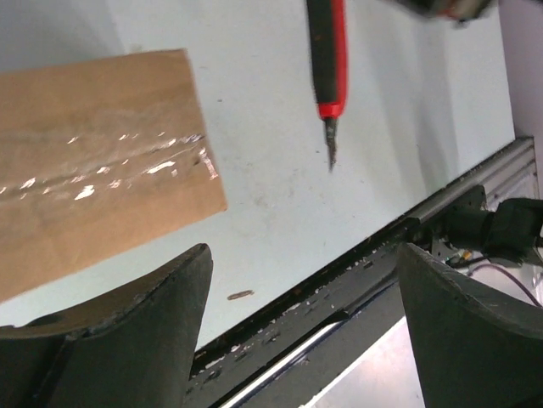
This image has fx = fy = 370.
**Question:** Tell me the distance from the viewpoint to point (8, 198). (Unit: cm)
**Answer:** 17.5 cm

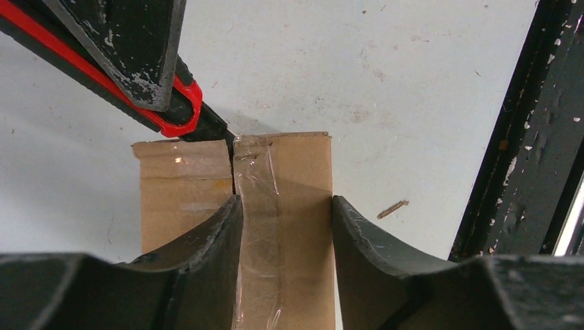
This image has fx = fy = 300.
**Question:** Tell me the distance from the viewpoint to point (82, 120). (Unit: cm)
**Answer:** 30.8 cm

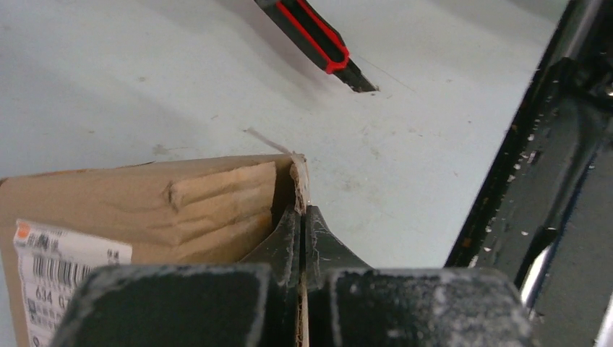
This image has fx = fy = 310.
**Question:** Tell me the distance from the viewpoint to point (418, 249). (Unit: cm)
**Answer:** 27.2 cm

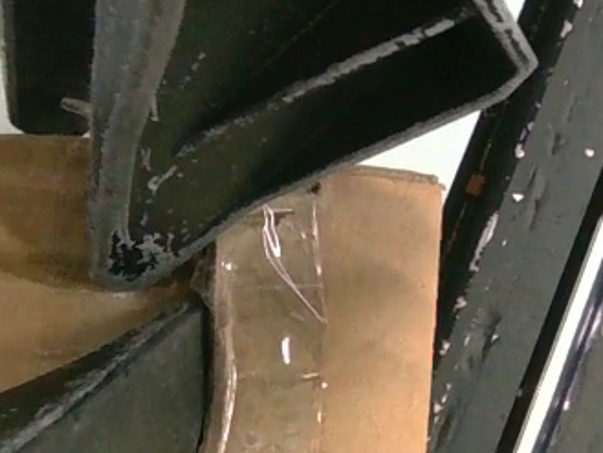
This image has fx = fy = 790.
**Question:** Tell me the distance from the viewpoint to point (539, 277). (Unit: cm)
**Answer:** 30.3 cm

